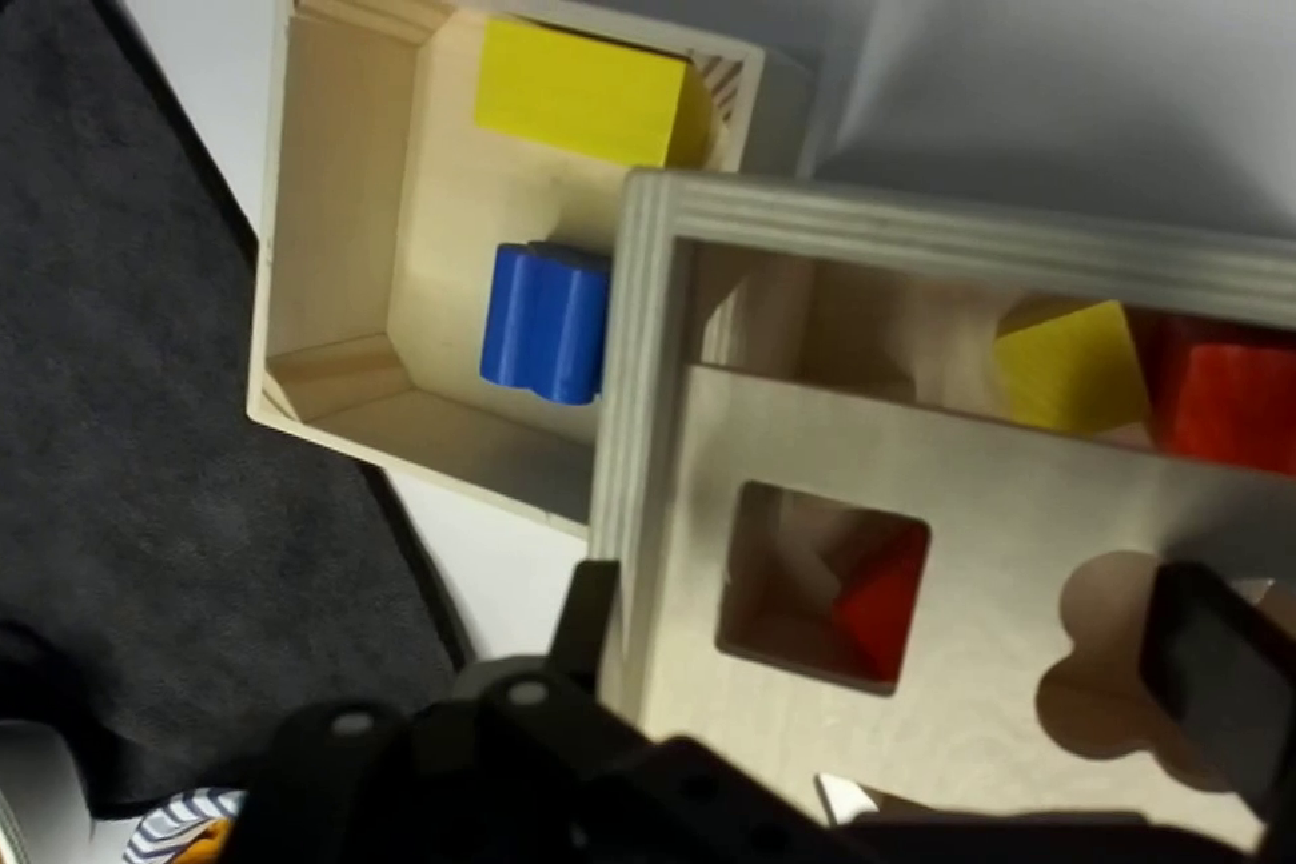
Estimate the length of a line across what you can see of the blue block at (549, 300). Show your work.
True size ≈ 4.5 cm
Endpoints: (537, 395), (557, 245)
Size in pixels = √((557 − 537)² + (395 − 245)²) = 151 px
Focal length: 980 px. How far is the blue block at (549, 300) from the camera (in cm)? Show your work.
Depth = focal length × true size ÷ size in pixels = 980 × 4.5 ÷ 151 = 29.2 cm
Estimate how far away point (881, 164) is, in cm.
27.9
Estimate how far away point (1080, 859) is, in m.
0.091
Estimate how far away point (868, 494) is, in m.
0.178
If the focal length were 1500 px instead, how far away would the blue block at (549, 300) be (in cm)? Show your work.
Depth = focal length × true size ÷ size in pixels = 1500 × 4.5 ÷ 151 = 44.7 cm
